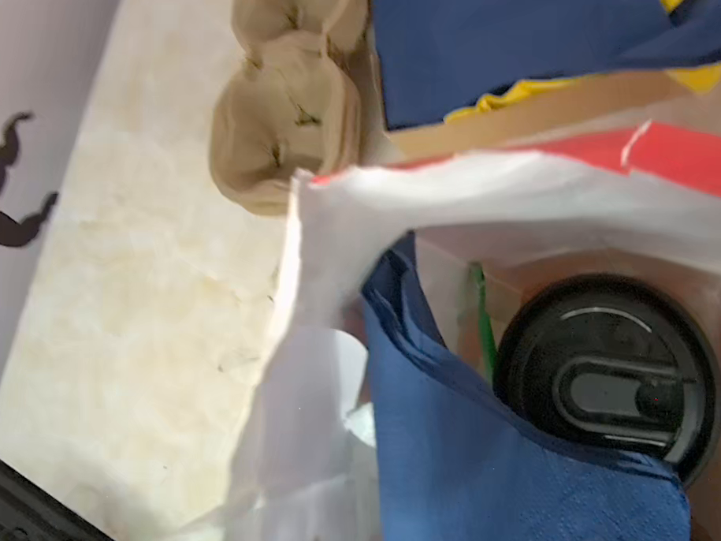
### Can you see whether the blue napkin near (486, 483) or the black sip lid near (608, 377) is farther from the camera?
the black sip lid

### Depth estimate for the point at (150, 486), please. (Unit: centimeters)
approximately 48.4 cm

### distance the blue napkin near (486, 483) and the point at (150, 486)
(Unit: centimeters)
approximately 41.3 cm

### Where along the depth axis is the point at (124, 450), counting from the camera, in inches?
approximately 19.8 in

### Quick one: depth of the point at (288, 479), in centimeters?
approximately 13.5 cm

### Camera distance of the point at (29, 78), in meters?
approximately 0.616 m

